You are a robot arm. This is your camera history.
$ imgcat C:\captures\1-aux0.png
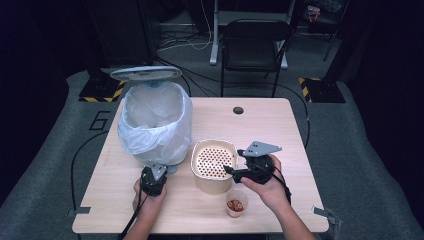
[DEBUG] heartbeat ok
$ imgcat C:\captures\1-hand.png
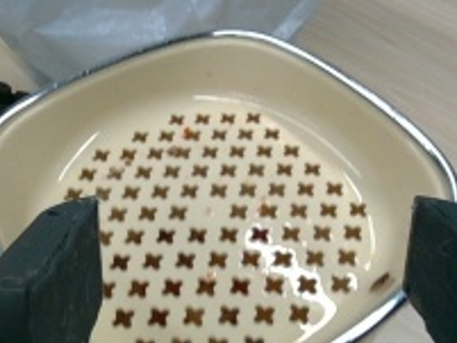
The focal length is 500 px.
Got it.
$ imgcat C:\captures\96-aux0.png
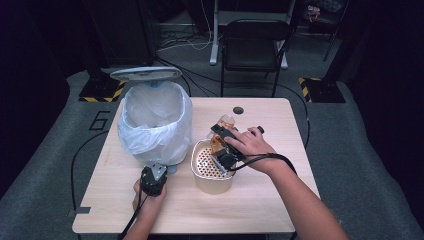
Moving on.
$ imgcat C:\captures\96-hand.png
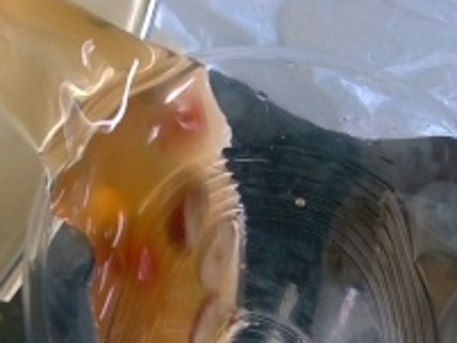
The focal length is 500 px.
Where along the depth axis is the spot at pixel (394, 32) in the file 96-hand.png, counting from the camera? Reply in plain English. Around 17.2 centimetres.
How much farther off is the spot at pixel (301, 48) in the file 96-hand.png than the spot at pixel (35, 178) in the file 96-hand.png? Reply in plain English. Roughly 10.0 centimetres.
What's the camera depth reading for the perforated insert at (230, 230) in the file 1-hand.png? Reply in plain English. Roughly 17.9 centimetres.
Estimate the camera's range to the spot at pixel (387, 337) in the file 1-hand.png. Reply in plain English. It's 26.0 centimetres away.
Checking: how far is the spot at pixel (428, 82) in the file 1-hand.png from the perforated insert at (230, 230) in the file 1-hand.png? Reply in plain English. Straight line: 29.5 centimetres.
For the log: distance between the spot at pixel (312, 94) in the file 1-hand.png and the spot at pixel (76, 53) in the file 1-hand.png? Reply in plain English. Somewhere around 12.8 centimetres.
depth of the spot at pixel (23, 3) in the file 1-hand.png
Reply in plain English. 24.4 centimetres or so.
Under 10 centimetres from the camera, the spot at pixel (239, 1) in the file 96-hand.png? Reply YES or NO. NO
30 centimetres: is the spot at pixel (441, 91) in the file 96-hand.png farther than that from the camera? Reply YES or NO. NO
